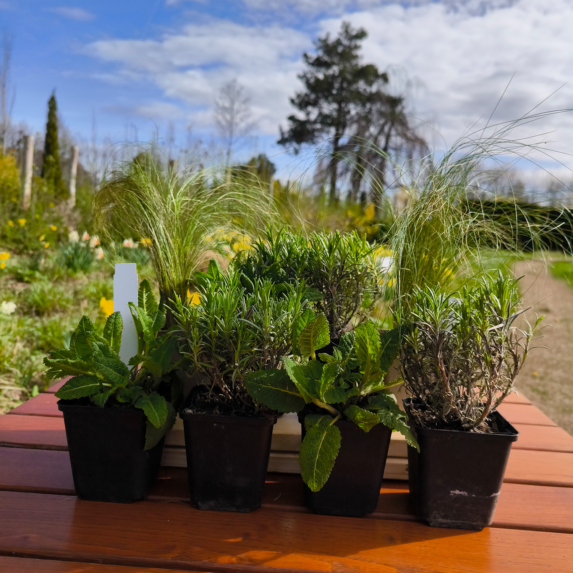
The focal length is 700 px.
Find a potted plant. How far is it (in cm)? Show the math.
Location: (460, 397)
Edges: (452, 526), (478, 280)
Apparent size = sqrt((478 - 452)^2 + (526 - 280)^2) = 247 px
Real size: about 21.3 cm
Depth = focal length * real size / apparent size = 700 * 21.3 / 247 = 60.4 cm
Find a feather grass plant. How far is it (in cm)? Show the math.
Location: (180, 214)
Edges: (94, 209), (278, 219)
Apparent size = sqrt((278 - 94)^2 + (219 - 209)^2) = 184 px
Real size: about 21.9 cm
Depth = focal length * real size / apparent size = 700 * 21.9 / 184 = 83.3 cm
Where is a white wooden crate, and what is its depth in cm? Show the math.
Location: (287, 450)
Edges: (165, 443), (405, 455)
Apparent size = sqrt((405 - 165)^2 + (455 - 443)^2) = 240 px
Real size: about 23.3 cm
Depth = focal length * real size / apparent size = 700 * 23.3 / 240 = 68.0 cm
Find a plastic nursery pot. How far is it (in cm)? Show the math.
Location: (459, 473)
Edges: (428, 523), (497, 412)
Apparent size = sqrt((497 - 428)^2 + (523 - 412)^2) = 131 px
Real size: about 11.3 cm
Depth = focal length * real size / apparent size = 700 * 11.3 / 131 = 60.4 cm
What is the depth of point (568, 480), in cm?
69.5
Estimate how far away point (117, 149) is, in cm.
89.6
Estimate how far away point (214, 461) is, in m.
0.602
